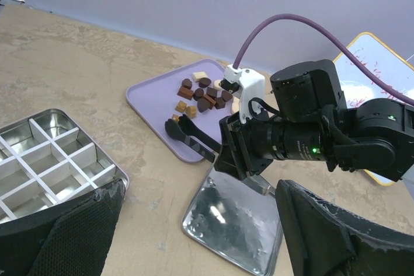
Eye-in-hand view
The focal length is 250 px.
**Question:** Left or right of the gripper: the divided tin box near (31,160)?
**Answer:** left

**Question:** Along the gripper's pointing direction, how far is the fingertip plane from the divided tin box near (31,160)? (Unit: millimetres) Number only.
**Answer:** 141

